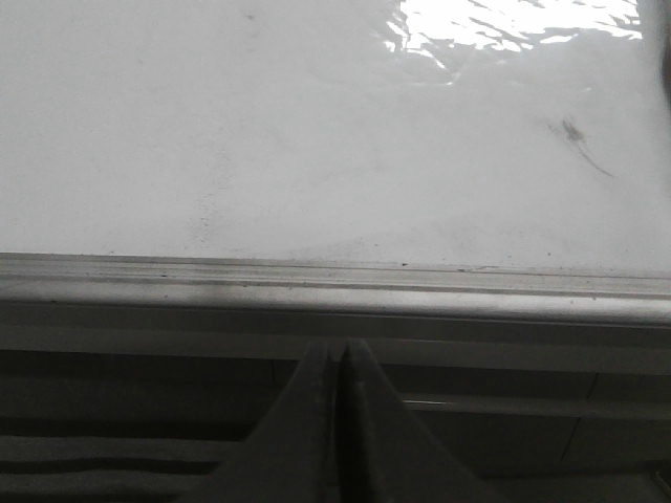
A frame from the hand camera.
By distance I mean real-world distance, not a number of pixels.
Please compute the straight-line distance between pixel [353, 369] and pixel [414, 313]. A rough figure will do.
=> 5 in.
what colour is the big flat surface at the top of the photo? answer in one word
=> white
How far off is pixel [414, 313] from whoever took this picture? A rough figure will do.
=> 8 in.
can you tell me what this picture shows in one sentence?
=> a close-up of a shiny, smudged pale surface with a metal strip along its edge, and a dark area below where a blurry dark shape pokes up from the bottom.
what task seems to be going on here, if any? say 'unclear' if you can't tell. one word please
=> unclear
